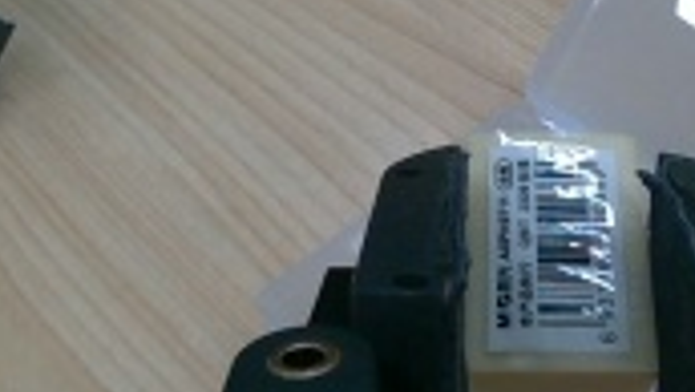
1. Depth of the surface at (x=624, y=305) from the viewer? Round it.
9 cm
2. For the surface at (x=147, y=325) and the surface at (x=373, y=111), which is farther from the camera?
The surface at (x=373, y=111)
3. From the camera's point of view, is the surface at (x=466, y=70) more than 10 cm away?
Yes
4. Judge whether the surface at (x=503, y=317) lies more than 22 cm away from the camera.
No
